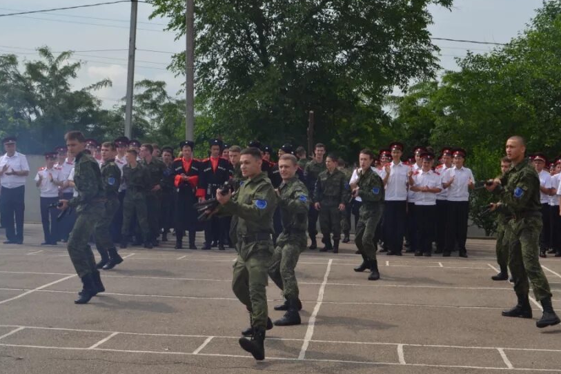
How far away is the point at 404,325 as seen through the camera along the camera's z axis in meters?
9.66

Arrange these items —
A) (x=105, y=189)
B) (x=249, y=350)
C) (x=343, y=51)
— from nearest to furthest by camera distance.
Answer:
(x=249, y=350) → (x=105, y=189) → (x=343, y=51)

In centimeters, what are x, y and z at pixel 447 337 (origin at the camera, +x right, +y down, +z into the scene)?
(174, 156, 906)

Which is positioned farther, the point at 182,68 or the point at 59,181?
the point at 182,68

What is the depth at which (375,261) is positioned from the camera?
13.2 metres

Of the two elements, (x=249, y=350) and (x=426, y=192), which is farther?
(x=426, y=192)

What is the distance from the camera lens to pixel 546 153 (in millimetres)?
29302

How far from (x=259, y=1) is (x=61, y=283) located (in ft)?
71.6

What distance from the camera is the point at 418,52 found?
117ft

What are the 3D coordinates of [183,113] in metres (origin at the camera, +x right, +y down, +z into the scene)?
(-5.75, -4.35, 51.76)

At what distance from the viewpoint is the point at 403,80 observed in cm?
3575

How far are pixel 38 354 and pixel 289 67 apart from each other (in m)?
25.4

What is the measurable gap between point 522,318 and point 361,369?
343 centimetres

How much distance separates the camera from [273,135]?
33.3 m

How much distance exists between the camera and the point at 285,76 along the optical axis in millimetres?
32204

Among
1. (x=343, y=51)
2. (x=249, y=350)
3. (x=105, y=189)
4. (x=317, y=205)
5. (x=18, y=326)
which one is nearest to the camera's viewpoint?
(x=249, y=350)

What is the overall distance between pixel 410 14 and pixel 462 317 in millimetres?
25942

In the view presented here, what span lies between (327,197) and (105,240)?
17.5ft

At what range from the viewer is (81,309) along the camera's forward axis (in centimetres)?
1040

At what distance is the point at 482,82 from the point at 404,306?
2103 cm

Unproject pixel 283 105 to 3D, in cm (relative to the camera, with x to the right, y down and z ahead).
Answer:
(13, -304, 3271)

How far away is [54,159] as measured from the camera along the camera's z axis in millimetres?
18632
